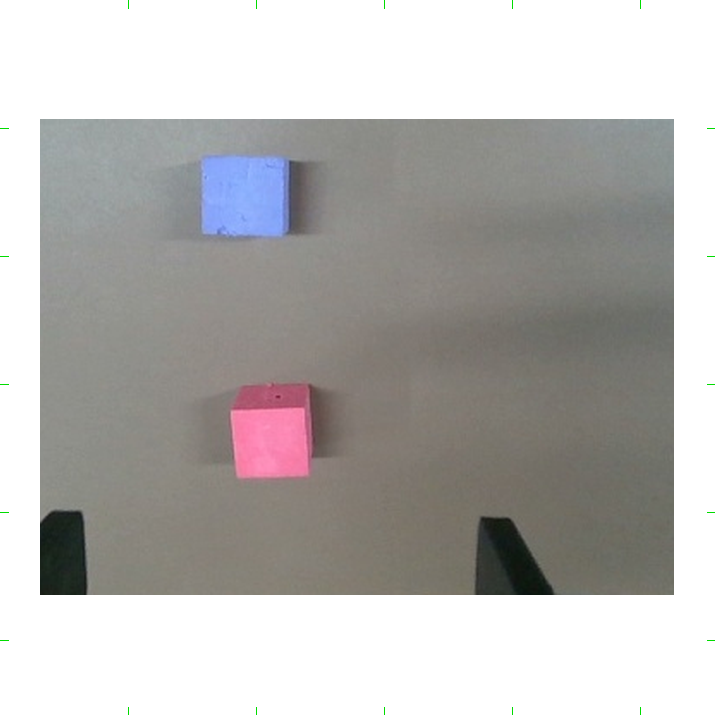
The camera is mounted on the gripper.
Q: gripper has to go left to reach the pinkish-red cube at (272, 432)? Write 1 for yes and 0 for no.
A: 1
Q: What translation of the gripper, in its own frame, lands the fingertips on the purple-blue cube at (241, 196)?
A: The move is 51 millimeters to the left, 112 millimeters up and 344 millimeters forward.
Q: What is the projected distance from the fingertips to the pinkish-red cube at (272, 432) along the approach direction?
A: Something like 364 millimeters.
